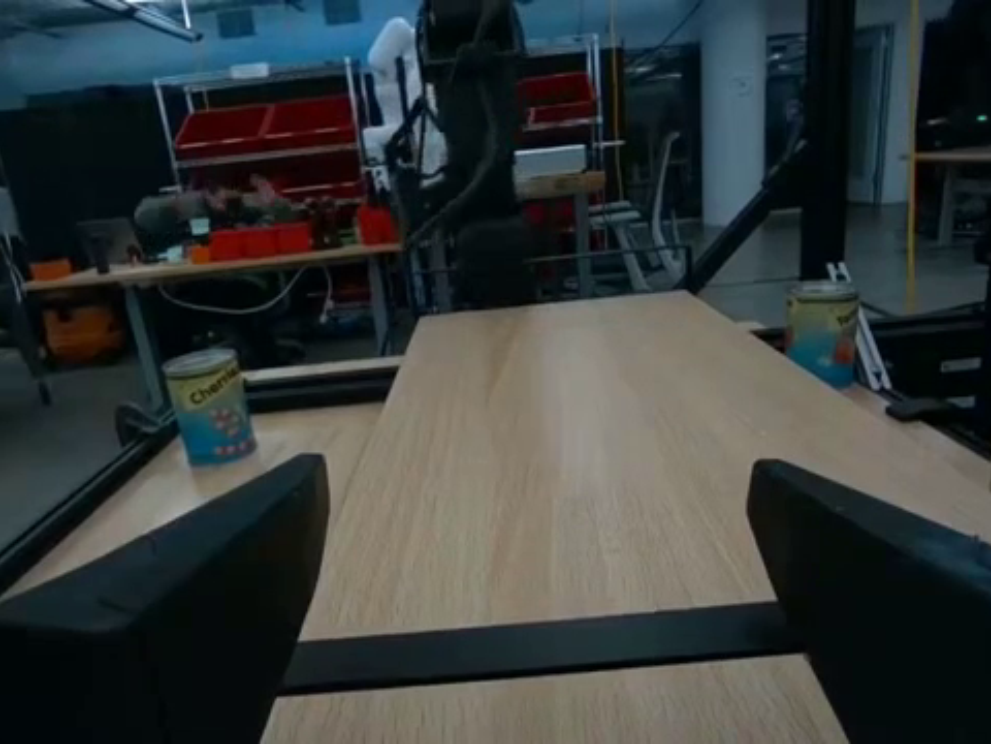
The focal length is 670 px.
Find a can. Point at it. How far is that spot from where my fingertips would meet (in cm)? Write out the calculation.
Where the fingertips would meet: at (556, 495), depth ~ 11.0 cm
Can: at (207, 391), depth ~ 63.1 cm
Forward = object depth - fingertip depth = 63.1 - 11.0 = 52.1 cm
Right of the fingertips ~ -28.1 cm
Down from the fingertips ~ -0.7 cm
Total distance = sqrt(forward**2 + right**2 + down**2) = sqrt(52.1**2 + (-28.1)**2 + (-0.7)**2) = 59.2 cm
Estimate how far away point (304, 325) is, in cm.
366.5
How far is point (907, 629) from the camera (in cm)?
7.4
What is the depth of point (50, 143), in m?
4.140
